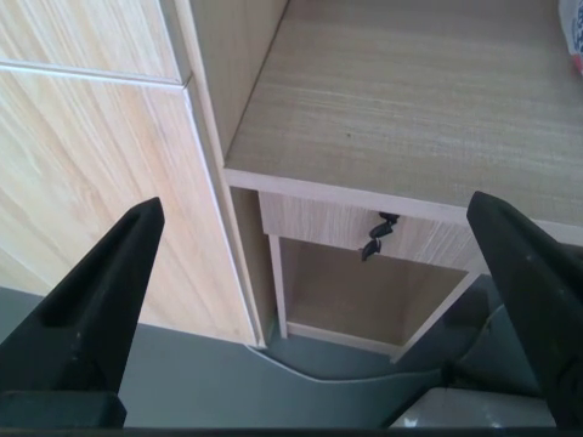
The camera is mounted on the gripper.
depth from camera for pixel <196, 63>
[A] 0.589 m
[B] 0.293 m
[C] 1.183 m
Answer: B
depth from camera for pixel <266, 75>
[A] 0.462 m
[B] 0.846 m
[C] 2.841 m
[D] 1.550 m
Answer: A
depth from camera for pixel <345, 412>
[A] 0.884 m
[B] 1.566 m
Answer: A
